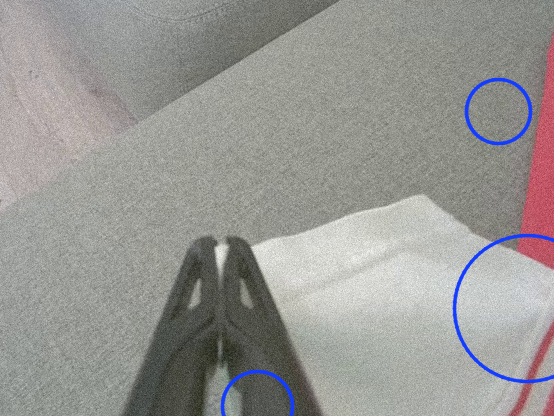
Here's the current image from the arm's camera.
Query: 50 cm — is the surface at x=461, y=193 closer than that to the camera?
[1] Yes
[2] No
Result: [1] Yes
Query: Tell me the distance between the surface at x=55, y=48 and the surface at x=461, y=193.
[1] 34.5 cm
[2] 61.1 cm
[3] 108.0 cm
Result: [3] 108.0 cm
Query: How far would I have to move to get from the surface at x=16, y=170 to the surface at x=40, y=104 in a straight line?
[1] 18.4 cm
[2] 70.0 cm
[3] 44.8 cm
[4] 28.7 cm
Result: [1] 18.4 cm
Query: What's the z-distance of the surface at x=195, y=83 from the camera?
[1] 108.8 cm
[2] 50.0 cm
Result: [2] 50.0 cm
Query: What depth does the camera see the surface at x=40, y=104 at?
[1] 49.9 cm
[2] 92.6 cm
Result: [2] 92.6 cm
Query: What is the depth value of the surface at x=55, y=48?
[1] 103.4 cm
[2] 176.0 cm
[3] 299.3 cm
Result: [1] 103.4 cm
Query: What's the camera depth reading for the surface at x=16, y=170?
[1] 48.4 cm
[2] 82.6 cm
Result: [2] 82.6 cm
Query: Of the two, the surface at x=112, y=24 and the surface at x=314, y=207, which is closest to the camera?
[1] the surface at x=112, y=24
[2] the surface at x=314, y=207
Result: [2] the surface at x=314, y=207
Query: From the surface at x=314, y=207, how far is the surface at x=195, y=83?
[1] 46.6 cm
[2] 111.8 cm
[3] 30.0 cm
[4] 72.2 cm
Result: [3] 30.0 cm
